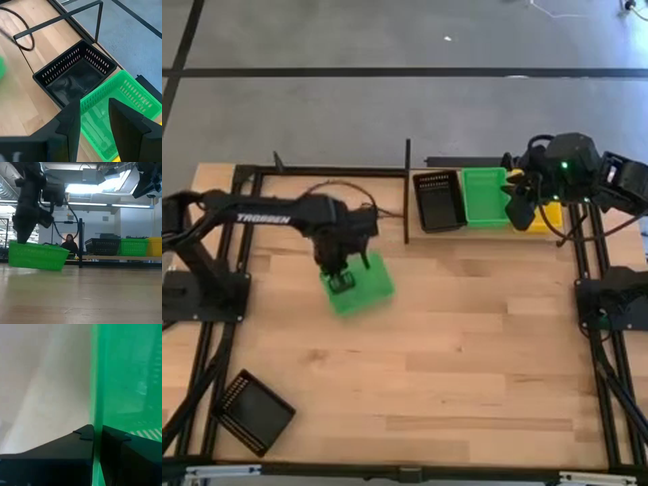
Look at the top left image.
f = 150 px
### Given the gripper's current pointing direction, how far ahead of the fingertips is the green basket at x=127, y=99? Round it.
In the gripper's forward direction, the gap from the tips to the green basket at x=127, y=99 measures 0.21 m.

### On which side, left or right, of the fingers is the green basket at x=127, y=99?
With the gripper as reference, the green basket at x=127, y=99 sits to the right.

